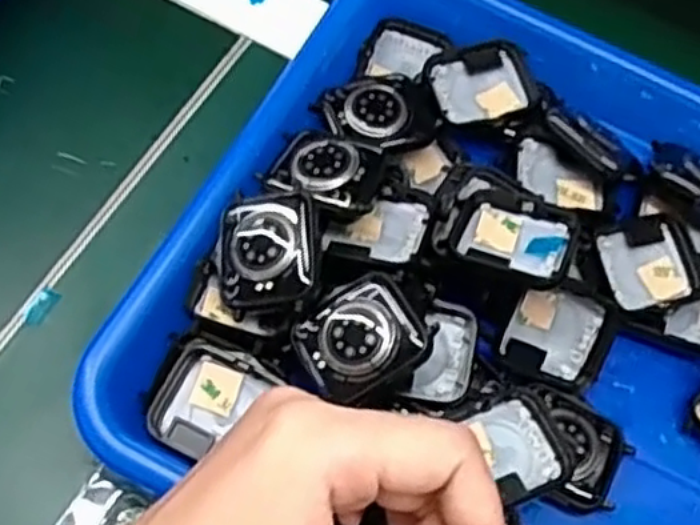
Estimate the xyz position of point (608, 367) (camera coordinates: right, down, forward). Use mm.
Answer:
(98, 40, 324)

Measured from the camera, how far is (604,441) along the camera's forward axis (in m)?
0.300

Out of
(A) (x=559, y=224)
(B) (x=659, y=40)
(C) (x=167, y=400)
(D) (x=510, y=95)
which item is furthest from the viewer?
(B) (x=659, y=40)

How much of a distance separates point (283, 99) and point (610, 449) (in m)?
0.176

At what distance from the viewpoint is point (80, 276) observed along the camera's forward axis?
0.335m

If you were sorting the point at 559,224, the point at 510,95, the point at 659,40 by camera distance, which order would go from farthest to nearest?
1. the point at 659,40
2. the point at 510,95
3. the point at 559,224

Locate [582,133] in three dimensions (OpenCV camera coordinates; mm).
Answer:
(92, -51, 339)

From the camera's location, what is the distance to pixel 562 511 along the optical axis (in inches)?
11.59

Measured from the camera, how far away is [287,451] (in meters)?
0.201

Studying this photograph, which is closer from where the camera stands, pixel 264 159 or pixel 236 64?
pixel 264 159

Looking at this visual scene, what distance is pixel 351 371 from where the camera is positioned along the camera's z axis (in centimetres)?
27.5

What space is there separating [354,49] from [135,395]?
0.168 meters

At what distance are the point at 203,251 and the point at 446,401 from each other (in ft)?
0.324

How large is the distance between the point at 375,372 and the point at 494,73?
0.498 ft

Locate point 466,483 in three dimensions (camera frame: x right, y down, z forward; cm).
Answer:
(2.9, 5.5, 21.2)

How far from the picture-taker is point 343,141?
1.034 feet

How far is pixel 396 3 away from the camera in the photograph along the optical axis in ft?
1.190

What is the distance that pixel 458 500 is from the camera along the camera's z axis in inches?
8.37

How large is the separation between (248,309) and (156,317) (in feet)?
0.103

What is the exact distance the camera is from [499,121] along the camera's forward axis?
13.61 inches

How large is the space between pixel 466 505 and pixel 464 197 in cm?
13.2

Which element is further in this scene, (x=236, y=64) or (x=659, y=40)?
(x=659, y=40)

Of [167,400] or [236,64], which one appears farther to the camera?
[236,64]
